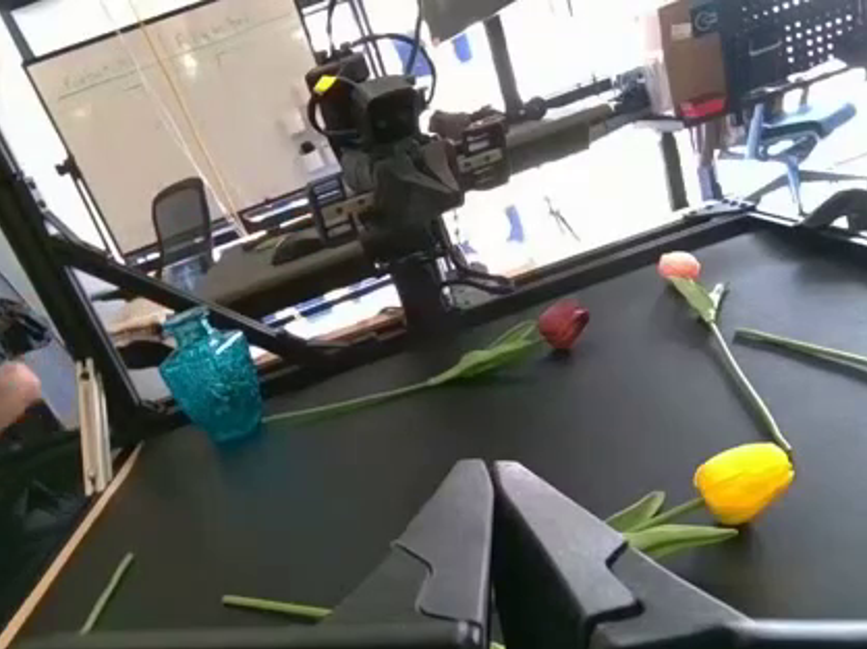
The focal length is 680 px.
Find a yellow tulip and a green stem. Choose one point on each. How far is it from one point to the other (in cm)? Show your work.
Yellow tulip: pixel (743, 477), depth ≈ 32.4 cm
Green stem: pixel (295, 610), depth ≈ 38.7 cm
Difference across the image ≈ 24.5 cm
Depth difference = 38.7 − 32.4 = 6.3 cm
Distance = √(difference across the image² + depth difference²) = √(24.5² + 6.3²) = 25.3 cm
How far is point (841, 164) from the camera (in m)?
3.27
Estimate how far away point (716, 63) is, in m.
2.17
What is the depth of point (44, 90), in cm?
286.8
